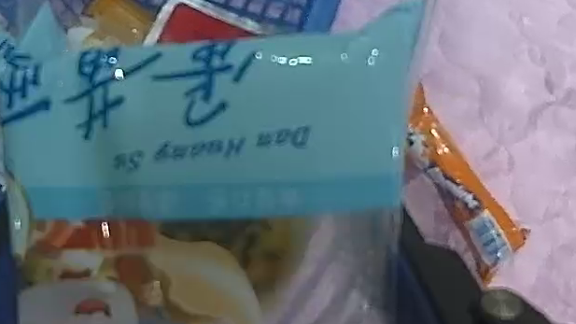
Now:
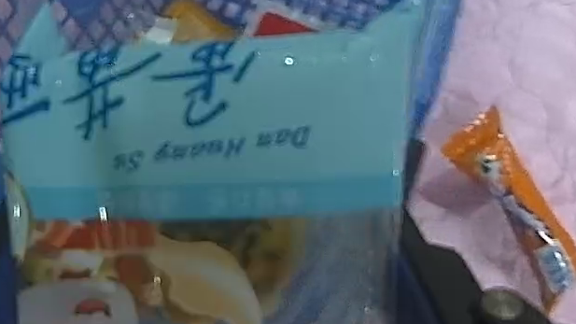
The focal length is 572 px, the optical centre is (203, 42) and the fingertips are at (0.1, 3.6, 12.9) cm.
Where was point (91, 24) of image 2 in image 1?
[18, 16]
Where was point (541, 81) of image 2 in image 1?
[474, 55]
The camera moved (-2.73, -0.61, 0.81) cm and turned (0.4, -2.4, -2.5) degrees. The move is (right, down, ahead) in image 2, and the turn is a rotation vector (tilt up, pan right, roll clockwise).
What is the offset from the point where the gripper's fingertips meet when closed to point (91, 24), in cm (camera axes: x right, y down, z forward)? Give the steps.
Same point in image 1: (18, 16)
Lens distortion: too large to triangulate
Depth ≈ 29.2 cm
Right of the camera = (x - centre x) * depth / focal length = (91 - 203) * 29.2 / 572 = -5.7 cm
Down from the camera = (y - centre y) * depth / focal length = (24 - 42) * 29.2 / 572 = -0.9 cm
Offset = (right, down, depth) - fingertips = (-5.7, -0.9, 29.2) - (0.1, 3.6, 12.9) = (-5.8, -4.5, 16.3) cm
Between the fingers? no
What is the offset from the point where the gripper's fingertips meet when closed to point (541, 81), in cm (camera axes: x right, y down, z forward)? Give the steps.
Same point in image 1: (474, 55)
Lens distortion: too large to triangulate
Depth ≈ 28.2 cm
Right of the camera ≈ 19.1 cm
Down from the camera ≈ 2.2 cm
Offset = (right, down, depth) - fingertips = (19.1, 2.2, 28.2) - (0.1, 3.6, 12.9) = (19.0, -1.4, 15.3) cm
Between the fingers? no
